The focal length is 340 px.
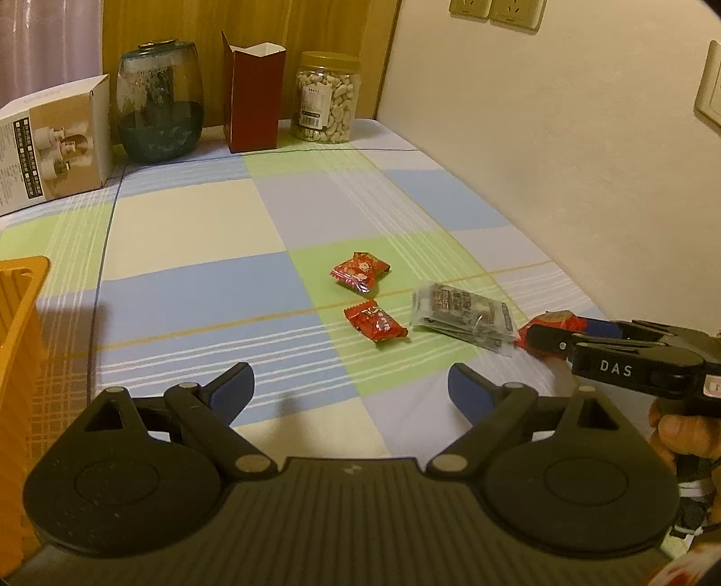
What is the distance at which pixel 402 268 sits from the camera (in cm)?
29.7

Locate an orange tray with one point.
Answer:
(20,316)

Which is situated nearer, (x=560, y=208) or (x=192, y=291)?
(x=192, y=291)

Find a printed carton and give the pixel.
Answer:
[50, 144]

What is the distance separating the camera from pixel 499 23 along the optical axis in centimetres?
31.5

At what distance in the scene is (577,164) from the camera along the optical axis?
0.299 metres

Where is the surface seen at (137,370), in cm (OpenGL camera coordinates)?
(-14.0, -5.6, -18.4)

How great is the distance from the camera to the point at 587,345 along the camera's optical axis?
0.166 metres

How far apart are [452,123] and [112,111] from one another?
1.680 feet

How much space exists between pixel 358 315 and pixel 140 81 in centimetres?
38.8

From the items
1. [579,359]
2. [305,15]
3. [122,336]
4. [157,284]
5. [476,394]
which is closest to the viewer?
[476,394]

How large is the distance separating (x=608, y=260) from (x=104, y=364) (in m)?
0.472

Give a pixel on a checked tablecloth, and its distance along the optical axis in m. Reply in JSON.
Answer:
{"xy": [189, 280], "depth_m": 0.248}

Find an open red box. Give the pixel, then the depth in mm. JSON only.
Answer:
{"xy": [253, 95], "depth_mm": 375}

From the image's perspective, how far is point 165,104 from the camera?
335mm

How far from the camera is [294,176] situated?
395 mm

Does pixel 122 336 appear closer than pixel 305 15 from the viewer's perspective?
Yes

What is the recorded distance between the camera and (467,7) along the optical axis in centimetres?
34.5

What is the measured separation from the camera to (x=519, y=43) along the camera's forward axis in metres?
0.306

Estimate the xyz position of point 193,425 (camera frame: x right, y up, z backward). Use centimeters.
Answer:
(-3.9, -3.5, -7.2)

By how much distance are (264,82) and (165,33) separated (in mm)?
207

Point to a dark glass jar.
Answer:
(158, 99)
